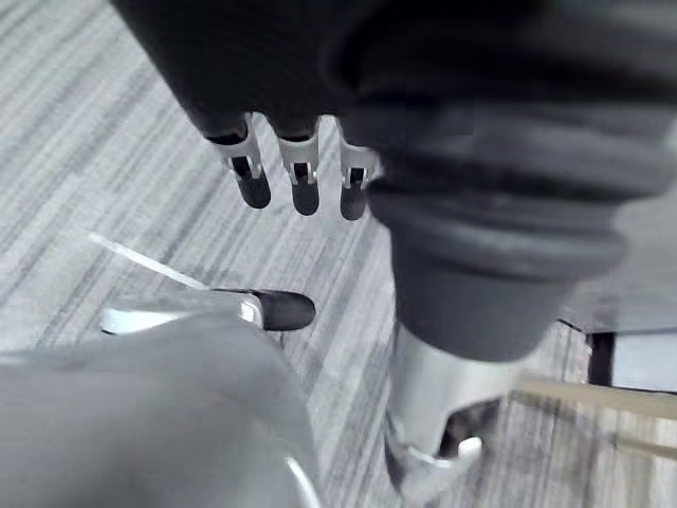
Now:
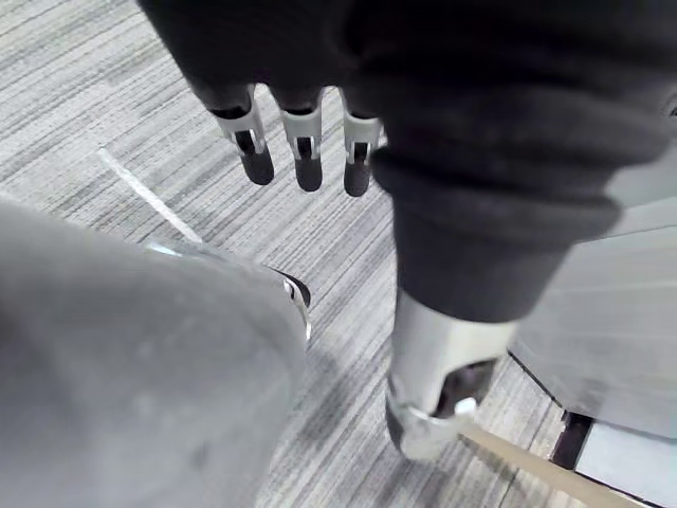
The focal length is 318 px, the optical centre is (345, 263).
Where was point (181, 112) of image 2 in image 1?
[147, 178]
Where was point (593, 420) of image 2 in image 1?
[614, 334]
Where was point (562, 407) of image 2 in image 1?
[582, 332]
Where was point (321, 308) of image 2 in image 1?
[327, 312]
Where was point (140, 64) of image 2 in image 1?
[96, 147]
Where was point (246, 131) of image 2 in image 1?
moved
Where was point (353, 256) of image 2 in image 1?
[343, 255]
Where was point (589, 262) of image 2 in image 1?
hidden
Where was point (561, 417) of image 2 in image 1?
[584, 341]
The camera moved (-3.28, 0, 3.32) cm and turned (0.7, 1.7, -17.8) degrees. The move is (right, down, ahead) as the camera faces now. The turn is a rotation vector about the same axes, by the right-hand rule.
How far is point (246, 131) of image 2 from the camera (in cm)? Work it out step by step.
Match in image 1: it moved, so can't triangulate
Depth by eye ≈ 12.9 cm
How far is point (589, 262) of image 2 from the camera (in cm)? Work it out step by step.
Match in image 1: hidden, so can't triangulate
Depth by eye ≈ 36.9 cm
